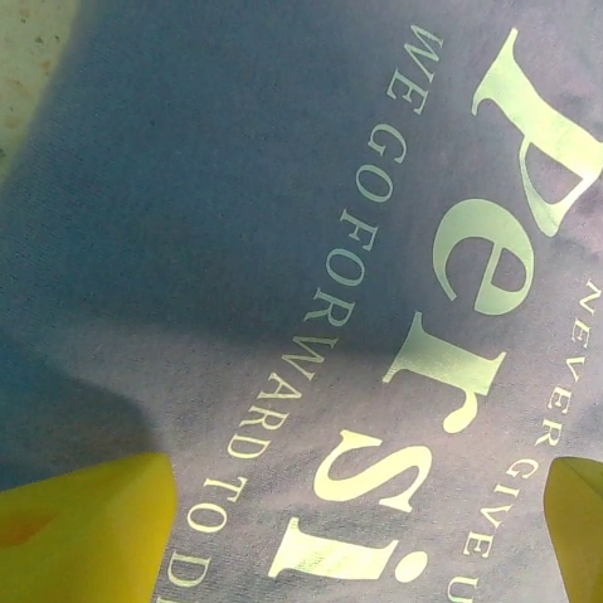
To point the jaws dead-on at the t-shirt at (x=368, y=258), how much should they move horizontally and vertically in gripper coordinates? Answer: right 0.2 cm / up 3.4 cm
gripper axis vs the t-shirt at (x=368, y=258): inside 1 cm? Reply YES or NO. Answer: NO
